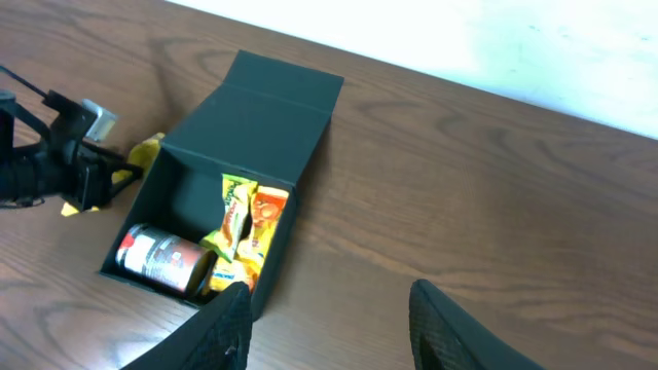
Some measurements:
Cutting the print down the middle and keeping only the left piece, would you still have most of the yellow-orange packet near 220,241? yes
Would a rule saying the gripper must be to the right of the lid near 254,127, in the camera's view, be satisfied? yes
